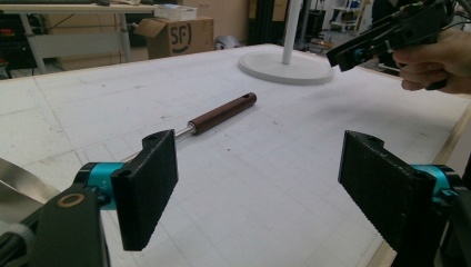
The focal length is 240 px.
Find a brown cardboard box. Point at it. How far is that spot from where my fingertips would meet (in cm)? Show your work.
Where the fingertips would meet: pixel (256, 149), depth ≈ 11.4 cm
Brown cardboard box: pixel (183, 33), depth ≈ 180.9 cm
Ahead = object depth - fingertip depth = 180.9 - 11.4 = 169.5 cm
Right of the fingertips ≈ -39.9 cm
Down from the fingertips ≈ -75.5 cm
Distance = √(ahead² + right² + down²) = √(169.5² + (-39.9)² + (-75.5)²) = 189.8 cm
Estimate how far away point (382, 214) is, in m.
0.080
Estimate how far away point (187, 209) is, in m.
0.190
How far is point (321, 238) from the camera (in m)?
0.176
